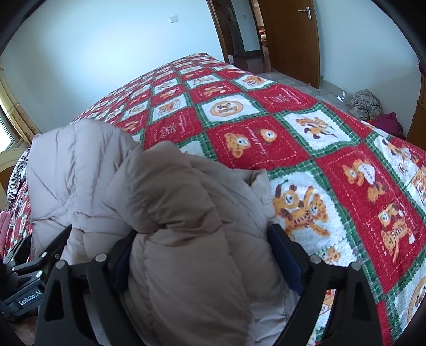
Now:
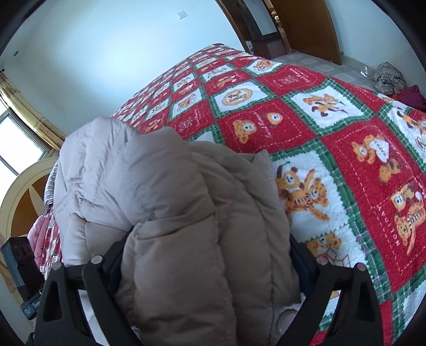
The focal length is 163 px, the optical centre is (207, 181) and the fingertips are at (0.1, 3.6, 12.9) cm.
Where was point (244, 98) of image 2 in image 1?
[235, 111]
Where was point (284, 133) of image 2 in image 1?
[279, 151]
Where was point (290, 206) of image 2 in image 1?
[291, 225]
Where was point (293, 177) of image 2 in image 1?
[292, 196]
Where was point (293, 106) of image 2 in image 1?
[286, 125]
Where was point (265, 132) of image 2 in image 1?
[259, 149]
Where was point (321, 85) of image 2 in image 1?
[312, 108]
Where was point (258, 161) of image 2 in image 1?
[258, 185]
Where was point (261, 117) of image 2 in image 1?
[254, 132]
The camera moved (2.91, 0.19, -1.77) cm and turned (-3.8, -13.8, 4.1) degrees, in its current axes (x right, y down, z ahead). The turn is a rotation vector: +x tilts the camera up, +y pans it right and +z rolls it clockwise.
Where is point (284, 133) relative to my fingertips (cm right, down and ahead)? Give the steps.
Same point in image 1: (279, 151)
Lens distortion: large, but it mostly cancels out here
With the camera's turn undone = (279, 151) rotated by (3.8, 13.8, -4.1) degrees = (331, 126)
Parallax in x = 331 - 284 = 47 px
Pixels from centre = 331 - 207 = 124 px
Depth = (focal length · move right - pixels from centre · move ahead) / parallax = (163 · 2.91 - 124 · (-1.77)) / 47 = (474.33 - (-219.48)) / 47 = 693.81 / 47 = 14.8 cm
Right of the camera ≈ 7.9 cm
Down from the camera ≈ -4.9 cm
Offset = (right, down, depth) - fingertips = (7.9, -4.9, 14.8) - (0.1, 3.6, 12.9) = (7.8, -8.5, 1.9) cm
Would closing now pinch that exact spot? no
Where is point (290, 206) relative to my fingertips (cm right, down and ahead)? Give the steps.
Same point in image 1: (291, 225)
Lens distortion: large, but it mostly cancels out here
With the camera's turn undone = (291, 225) rotated by (3.8, 13.8, -4.1) degrees = (350, 212)
Parallax in x = 350 - 290 = 60 px
Pixels from centre = 350 - 207 = 143 px
Depth = (focal length · move right - pixels from centre · move ahead) / parallax = (163 · 2.91 - 143 · (-1.77)) / 60 = (474.33 - (-253.11)) / 60 = 727.44 / 60 = 12.1 cm
Right of the camera ≈ 6.8 cm
Down from the camera ≈ 2.0 cm
Offset = (right, down, depth) - fingertips = (6.8, 2.0, 12.1) - (0.1, 3.6, 12.9) = (6.7, -1.6, -0.8) cm
Would closing now pinch that exact spot? no
